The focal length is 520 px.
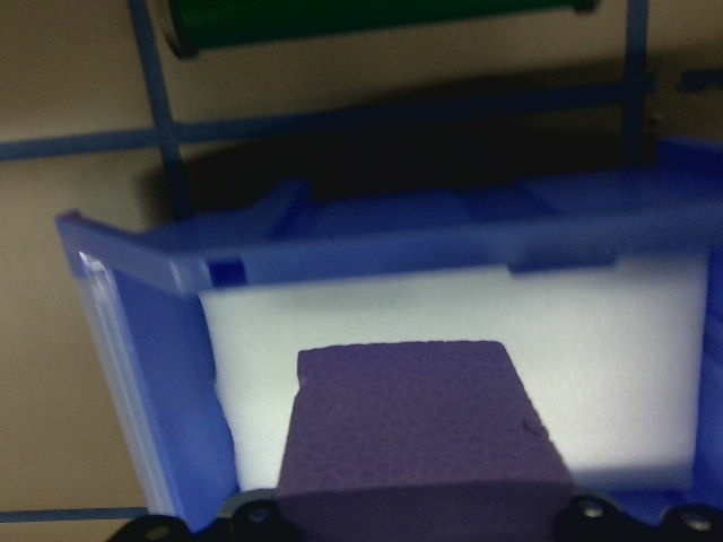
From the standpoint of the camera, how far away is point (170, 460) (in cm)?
27.6

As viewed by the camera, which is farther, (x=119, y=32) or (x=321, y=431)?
(x=119, y=32)

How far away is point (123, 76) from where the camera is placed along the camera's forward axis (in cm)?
28.8

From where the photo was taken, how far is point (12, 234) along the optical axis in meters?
0.326

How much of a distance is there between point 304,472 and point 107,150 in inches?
10.10

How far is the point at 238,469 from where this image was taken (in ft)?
1.083

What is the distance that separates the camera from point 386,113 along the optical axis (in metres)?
0.282

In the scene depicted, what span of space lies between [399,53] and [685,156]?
0.497 ft

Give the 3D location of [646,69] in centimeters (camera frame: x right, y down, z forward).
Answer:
(14.2, -10.2, 26.3)

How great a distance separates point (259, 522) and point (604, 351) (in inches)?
9.40

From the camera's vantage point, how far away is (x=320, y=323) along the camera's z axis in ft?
0.969

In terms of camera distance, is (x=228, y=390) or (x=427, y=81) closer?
(x=427, y=81)

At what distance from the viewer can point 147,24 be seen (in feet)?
0.910

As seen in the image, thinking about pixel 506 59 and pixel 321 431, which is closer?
pixel 321 431

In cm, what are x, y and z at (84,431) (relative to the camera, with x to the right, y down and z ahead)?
(-20.1, 11.5, 37.2)

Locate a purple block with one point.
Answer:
(423, 424)

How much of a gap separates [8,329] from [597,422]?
380 mm

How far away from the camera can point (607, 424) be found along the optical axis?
303 millimetres
